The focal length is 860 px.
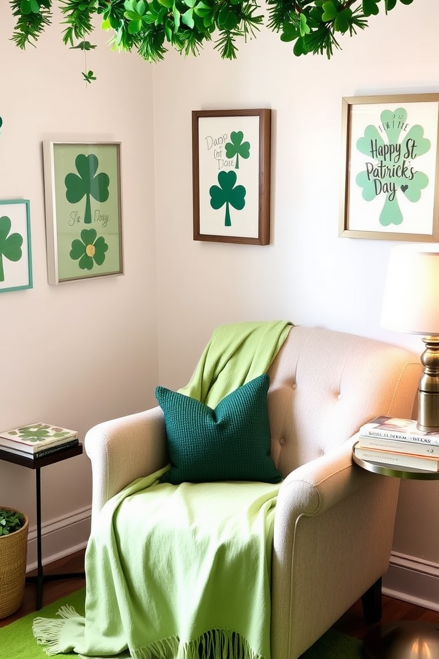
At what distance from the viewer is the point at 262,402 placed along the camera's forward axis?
9.51 feet

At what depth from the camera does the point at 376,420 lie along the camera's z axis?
2699mm

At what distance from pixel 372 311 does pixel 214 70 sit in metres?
1.18

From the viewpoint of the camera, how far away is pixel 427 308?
244 centimetres

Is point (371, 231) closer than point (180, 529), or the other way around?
point (180, 529)

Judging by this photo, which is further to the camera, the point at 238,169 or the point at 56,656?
the point at 238,169

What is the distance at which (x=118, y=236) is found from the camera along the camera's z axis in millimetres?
3567

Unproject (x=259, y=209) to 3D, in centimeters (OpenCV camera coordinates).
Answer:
(16, -46, 336)

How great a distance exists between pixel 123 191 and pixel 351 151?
1.00 metres

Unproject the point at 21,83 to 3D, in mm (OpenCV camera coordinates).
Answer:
(-714, -883, 3111)

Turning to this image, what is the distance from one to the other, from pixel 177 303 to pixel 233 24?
68.3 inches

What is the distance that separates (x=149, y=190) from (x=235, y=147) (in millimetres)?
497

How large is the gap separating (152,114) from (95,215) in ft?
1.85

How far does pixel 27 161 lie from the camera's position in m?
3.17

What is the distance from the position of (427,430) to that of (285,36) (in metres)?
1.20

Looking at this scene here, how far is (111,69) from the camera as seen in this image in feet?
11.4

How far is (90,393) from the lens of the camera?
3.55 metres

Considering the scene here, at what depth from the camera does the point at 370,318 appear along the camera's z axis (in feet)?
10.3

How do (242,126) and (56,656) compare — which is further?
(242,126)

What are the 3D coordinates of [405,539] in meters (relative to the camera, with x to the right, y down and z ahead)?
(0.69, 0.78, 3.18)

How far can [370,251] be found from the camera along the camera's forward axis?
311 centimetres
